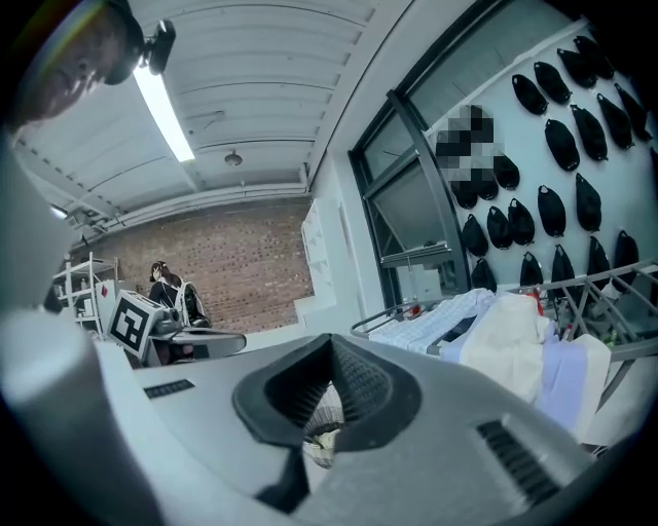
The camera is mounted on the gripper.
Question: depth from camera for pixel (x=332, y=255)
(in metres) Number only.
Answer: 1.60

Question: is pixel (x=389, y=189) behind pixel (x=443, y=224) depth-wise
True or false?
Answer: true

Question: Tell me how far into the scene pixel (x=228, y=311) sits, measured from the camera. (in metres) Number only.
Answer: 2.13

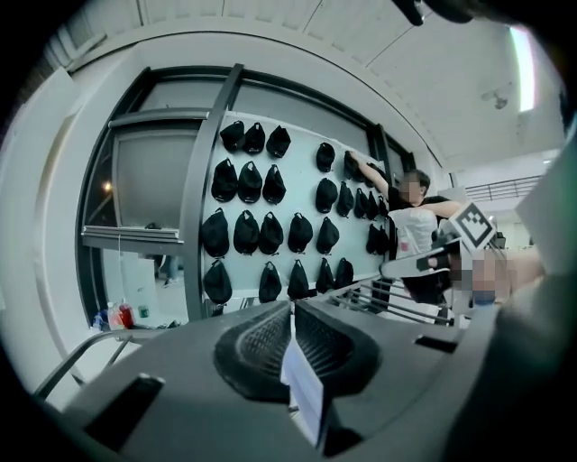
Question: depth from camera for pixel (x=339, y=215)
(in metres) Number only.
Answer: 1.04

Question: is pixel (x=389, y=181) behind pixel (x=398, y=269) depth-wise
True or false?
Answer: true

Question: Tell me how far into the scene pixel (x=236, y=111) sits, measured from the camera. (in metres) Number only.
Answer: 0.84

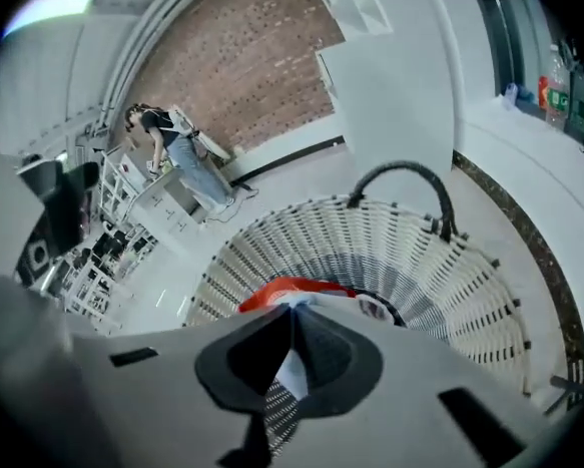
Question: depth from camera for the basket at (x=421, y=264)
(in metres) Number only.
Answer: 0.17

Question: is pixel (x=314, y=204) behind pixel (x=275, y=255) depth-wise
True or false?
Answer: false

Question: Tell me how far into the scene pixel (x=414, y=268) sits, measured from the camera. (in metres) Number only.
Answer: 0.19

